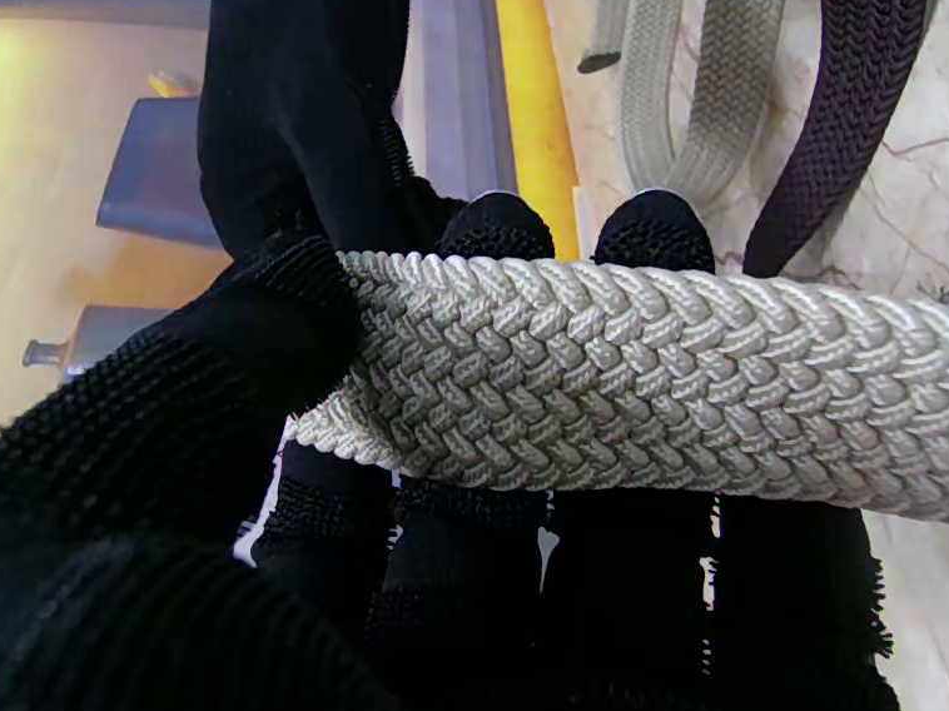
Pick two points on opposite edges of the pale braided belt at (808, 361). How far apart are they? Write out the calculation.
Actual size ≈ 3.1 cm
Edges: (784, 497), (822, 287)
Size in the image = √((822 − 784)² + (497 − 287)²) = 213 px
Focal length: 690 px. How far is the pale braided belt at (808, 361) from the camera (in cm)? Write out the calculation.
Depth = focal length × actual size ÷ size in the image = 690 × 3.1 ÷ 213 = 10.0 cm
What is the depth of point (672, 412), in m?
0.097
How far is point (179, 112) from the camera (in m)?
0.648
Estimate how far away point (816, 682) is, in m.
0.091
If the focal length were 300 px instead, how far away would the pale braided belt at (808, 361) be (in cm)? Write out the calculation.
Depth = focal length × actual size ÷ size in the image = 300 × 3.1 ÷ 213 = 4.4 cm
